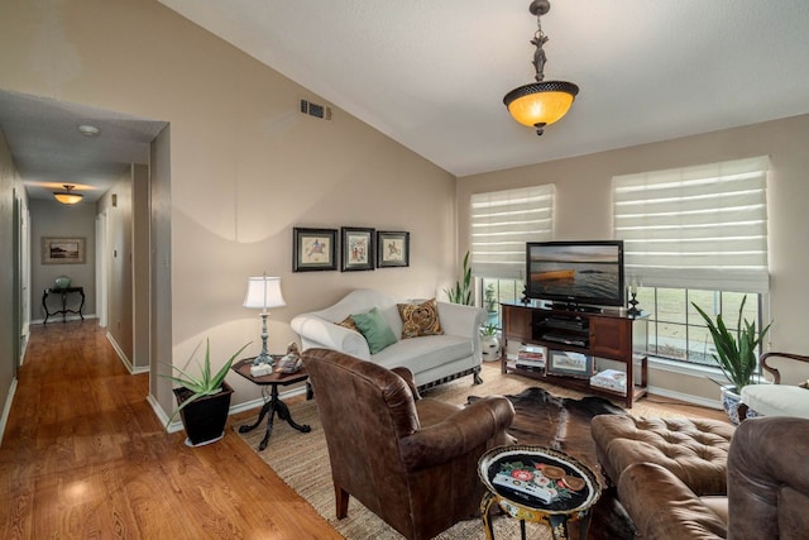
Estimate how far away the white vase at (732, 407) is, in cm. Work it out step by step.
Edges: (731, 384), (732, 423)
Actual span ≈ 31.5 cm
Span in pixels = sqrt((732 - 731)^2 + (423 - 384)^2) = 39 px
Focal length ≈ 380 px
Distance = focal length * actual span / span in pixels = 380 * 31.5 / 39 = 306.9 cm
